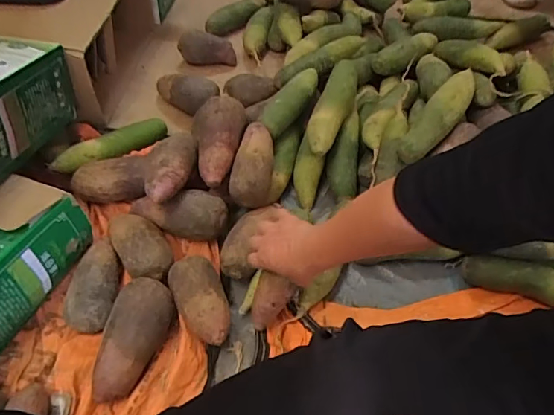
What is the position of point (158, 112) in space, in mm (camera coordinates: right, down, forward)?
(-259, -209, 1024)

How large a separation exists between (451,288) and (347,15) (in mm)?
741

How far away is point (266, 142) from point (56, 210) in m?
0.340

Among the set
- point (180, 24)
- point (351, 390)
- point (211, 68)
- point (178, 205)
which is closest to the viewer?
point (351, 390)

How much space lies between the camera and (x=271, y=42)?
1164 mm

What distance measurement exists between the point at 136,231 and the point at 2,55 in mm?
340

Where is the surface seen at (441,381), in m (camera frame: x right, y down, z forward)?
(0.096, 0.101, 0.270)

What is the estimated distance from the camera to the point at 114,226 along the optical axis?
735 millimetres

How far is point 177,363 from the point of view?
0.640 metres

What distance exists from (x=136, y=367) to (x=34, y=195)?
0.942 feet

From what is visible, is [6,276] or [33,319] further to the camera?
[33,319]

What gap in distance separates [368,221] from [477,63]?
1.928ft

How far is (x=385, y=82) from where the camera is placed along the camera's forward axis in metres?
0.964

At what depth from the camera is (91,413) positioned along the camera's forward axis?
2.020 ft

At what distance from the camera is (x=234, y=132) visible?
796 mm

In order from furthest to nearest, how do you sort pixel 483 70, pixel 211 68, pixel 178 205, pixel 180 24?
1. pixel 180 24
2. pixel 211 68
3. pixel 483 70
4. pixel 178 205

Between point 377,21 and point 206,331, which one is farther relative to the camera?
point 377,21

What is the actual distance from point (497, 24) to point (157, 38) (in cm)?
85.9

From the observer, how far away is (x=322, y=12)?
1071 mm

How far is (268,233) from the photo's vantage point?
0.624 m

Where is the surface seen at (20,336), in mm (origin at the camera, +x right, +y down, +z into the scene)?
(-369, 186, 669)

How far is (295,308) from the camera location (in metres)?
0.714
